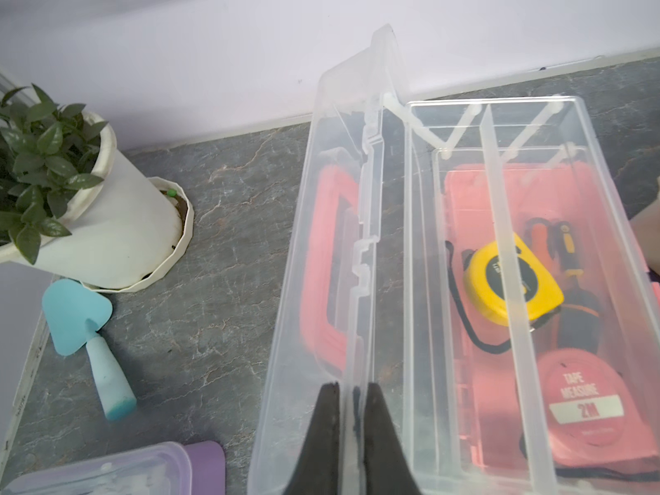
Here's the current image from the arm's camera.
Between the spot at x=38, y=383 and the spot at x=567, y=53, which is further from where the shot was taken? Probably the spot at x=567, y=53.
Between the spot at x=625, y=25 and the spot at x=16, y=463, which is further from where the shot was taken? Probably the spot at x=625, y=25.
Between the spot at x=20, y=64 and the spot at x=83, y=273, which is further from where the shot was taken? Probably the spot at x=20, y=64.
For this image, determine the depth of the spot at x=249, y=225. In m, please. I'd say 0.389 meters.
